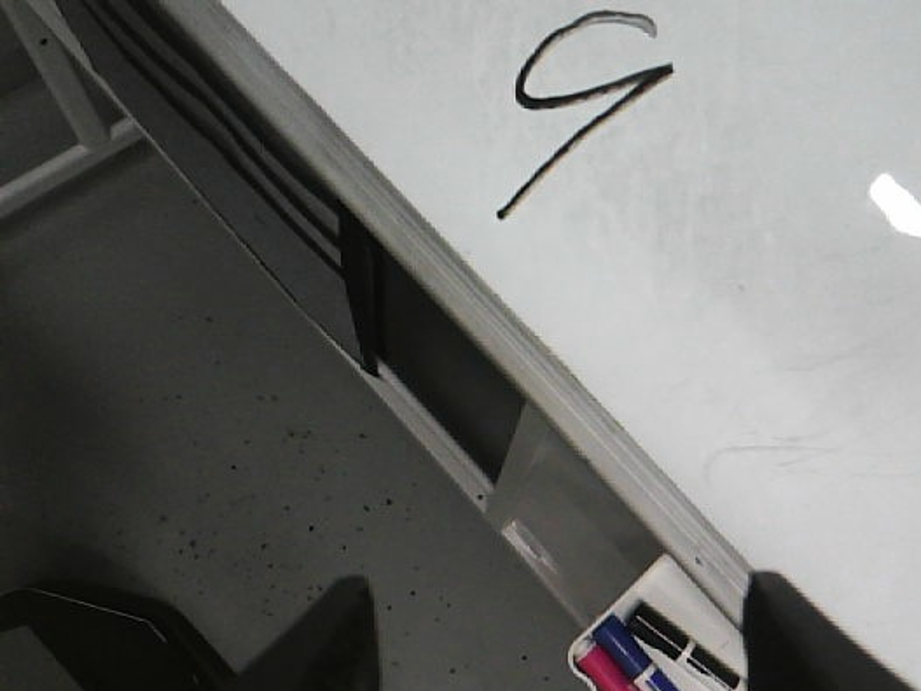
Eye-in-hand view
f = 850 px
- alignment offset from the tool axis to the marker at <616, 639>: Right 29 millimeters, then down 197 millimeters
